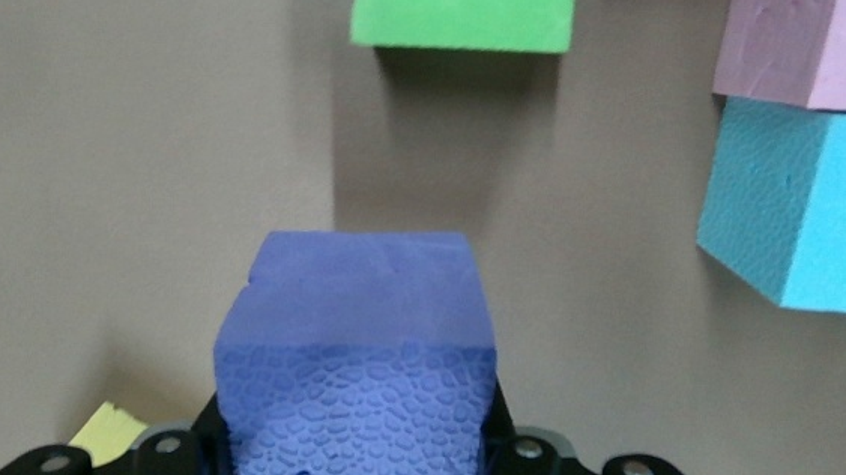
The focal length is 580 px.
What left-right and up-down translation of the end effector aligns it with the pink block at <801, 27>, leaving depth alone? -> right 12.5 centimeters, up 10.9 centimeters
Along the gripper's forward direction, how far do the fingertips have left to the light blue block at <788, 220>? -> around 1.3 centimeters
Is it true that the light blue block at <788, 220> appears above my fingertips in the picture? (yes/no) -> yes
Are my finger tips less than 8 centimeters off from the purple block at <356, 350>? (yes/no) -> yes
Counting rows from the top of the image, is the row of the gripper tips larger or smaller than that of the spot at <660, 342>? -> larger
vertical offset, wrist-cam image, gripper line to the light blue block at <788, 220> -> up 5.3 centimeters
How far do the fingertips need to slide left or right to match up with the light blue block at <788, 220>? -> right 12.6 centimeters
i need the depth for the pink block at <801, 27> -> around 16.5 centimeters
